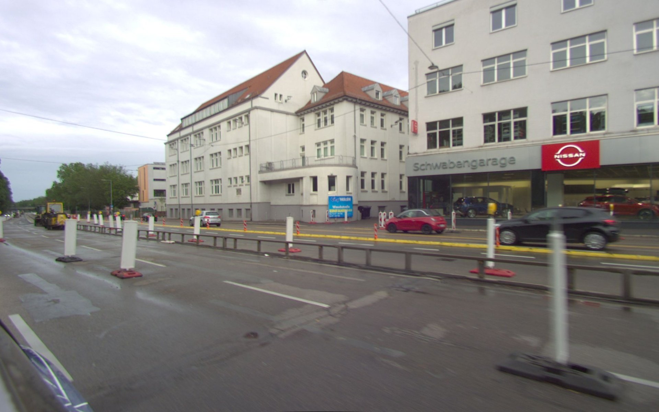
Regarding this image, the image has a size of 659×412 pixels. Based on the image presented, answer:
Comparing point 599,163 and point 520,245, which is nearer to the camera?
point 520,245

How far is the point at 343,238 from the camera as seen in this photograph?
1630 centimetres

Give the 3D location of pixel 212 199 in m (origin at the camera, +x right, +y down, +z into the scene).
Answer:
(-16.52, -0.75, 50.46)

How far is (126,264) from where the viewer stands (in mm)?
9692

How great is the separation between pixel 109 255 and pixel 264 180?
96.8ft

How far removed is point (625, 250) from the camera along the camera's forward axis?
10470 millimetres

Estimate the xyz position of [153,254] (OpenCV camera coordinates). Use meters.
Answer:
(-6.00, 1.69, 11.99)

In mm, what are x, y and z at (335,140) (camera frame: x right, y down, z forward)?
(1338, -7156, 39527)

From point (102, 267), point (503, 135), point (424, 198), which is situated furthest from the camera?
point (424, 198)

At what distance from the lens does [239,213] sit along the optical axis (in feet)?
148

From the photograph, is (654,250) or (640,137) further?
(640,137)

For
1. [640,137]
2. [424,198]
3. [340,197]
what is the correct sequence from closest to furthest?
[640,137] < [424,198] < [340,197]

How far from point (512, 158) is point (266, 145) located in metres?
27.7

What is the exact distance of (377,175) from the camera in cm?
4194

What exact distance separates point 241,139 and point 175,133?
24.4m

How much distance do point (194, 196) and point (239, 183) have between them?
47.9ft

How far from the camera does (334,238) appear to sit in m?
16.6

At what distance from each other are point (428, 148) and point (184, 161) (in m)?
44.1

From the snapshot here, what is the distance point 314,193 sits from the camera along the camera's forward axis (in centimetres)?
3524

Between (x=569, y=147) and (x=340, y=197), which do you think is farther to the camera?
(x=340, y=197)

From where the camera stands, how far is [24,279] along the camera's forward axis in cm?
739

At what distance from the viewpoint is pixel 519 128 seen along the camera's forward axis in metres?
24.3

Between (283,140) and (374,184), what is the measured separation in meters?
12.8
